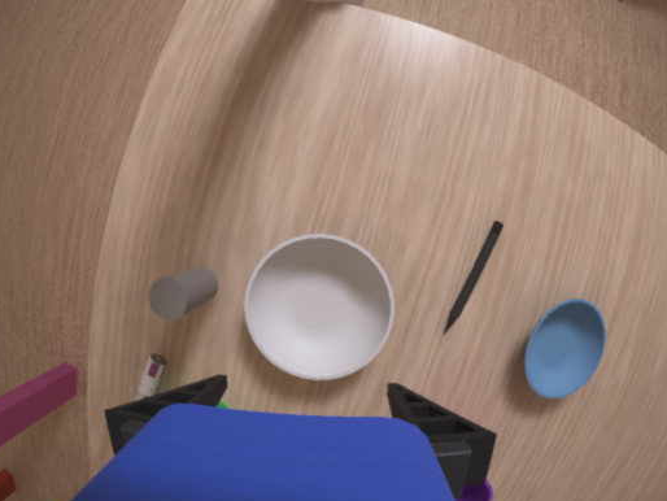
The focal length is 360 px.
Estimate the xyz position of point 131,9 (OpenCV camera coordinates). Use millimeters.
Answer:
(-914, -1096, 1177)

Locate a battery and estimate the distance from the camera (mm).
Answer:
(151, 377), 298 mm

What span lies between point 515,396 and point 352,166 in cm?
28.2

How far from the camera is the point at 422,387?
0.31 m

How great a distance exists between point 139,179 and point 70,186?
4.366ft

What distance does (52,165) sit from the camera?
1.22 meters

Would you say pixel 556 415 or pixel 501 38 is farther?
pixel 501 38

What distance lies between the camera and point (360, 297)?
0.30 meters

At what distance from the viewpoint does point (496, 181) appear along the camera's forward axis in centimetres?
30.2

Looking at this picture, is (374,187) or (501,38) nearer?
(374,187)

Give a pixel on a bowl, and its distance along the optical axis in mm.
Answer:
(319, 306), 306 mm

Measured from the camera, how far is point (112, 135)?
3.974ft

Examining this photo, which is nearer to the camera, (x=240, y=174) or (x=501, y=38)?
(x=240, y=174)

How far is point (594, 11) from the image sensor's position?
3.774 feet

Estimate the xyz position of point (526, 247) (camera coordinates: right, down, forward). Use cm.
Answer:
(18.3, -0.4, 30.5)

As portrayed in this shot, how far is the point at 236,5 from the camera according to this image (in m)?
0.29

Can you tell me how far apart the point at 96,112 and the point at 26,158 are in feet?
1.58

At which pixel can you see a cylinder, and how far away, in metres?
(182,292), 0.238 metres

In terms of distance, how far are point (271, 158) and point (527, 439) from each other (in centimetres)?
39.7

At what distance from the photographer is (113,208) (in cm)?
30.7

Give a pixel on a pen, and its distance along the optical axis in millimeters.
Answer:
(474,274), 298 millimeters
